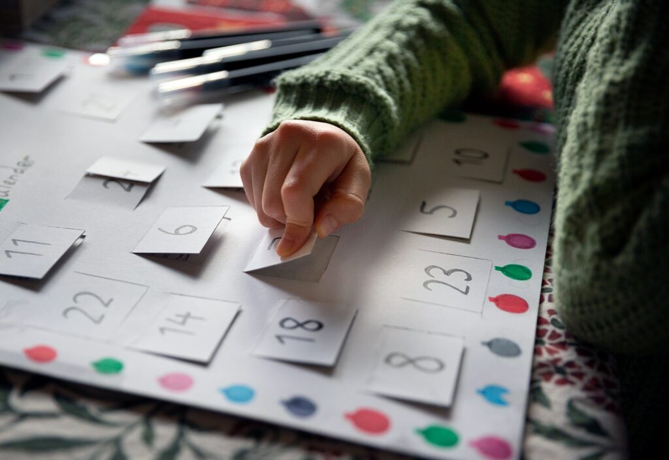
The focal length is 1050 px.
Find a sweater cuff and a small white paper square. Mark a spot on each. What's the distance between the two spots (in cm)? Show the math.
Sweater cuff: pixel (338, 107), depth: about 60.1 cm
Small white paper square: pixel (187, 327), depth: about 50.8 cm
Gap across the image: about 13.9 cm
Depth gap = 60.1 - 50.8 = 9.3 cm
Total distance = sqrt(gap across the image^2 + depth gap^2) = sqrt(13.9^2 + 9.3^2) = 16.7 cm
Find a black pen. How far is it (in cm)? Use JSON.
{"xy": [246, 56], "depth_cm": 71.0}
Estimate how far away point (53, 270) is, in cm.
53.7
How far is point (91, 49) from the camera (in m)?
0.746
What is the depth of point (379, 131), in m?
0.608
